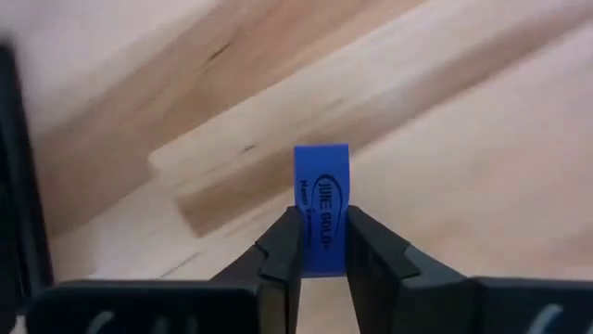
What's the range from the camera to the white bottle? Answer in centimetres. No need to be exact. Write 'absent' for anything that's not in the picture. absent
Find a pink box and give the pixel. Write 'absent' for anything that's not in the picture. absent
